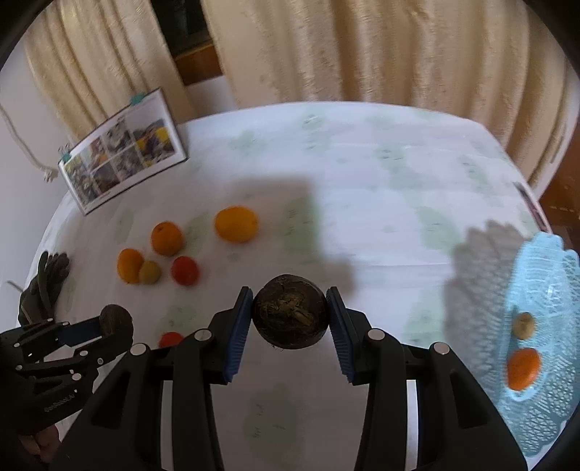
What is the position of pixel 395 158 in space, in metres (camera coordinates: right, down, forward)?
(0.143, -0.104, 0.258)

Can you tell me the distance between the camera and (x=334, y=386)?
0.136 m

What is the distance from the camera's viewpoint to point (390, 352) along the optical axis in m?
0.064

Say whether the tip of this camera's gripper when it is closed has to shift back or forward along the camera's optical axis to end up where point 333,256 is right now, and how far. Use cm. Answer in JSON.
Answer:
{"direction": "forward", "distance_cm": 6.9}

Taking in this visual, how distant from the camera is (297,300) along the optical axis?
0.105 m

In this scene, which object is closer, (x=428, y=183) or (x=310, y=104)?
(x=428, y=183)

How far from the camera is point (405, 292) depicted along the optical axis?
0.166 metres

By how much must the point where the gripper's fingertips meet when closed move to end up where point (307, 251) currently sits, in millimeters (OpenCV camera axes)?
(17, -24, 77)

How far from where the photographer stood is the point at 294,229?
0.223m

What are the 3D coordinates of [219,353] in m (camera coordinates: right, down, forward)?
(-0.024, 0.041, 0.070)

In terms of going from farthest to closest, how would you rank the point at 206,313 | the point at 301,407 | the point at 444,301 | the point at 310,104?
the point at 310,104
the point at 206,313
the point at 444,301
the point at 301,407

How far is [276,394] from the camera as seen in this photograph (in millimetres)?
140

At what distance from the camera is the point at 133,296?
208mm

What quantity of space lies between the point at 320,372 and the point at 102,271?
31.5 centimetres

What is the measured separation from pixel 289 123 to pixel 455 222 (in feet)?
0.958

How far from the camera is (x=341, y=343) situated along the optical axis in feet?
0.273

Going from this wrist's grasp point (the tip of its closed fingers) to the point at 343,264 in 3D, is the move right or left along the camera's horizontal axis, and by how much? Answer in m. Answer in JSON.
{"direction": "right", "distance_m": 0.048}

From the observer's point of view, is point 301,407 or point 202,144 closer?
point 301,407

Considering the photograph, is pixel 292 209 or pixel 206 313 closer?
pixel 206 313

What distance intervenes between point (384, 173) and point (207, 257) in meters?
0.225

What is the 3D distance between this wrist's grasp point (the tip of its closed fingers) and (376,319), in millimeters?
81

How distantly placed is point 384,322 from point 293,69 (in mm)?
552

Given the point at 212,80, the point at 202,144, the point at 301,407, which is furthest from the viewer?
the point at 212,80

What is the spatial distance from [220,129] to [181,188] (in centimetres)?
14.8

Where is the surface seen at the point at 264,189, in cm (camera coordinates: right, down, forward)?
(-2.8, -5.8, 26.2)

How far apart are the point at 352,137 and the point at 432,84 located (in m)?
0.482

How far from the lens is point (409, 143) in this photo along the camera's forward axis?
0.896 ft
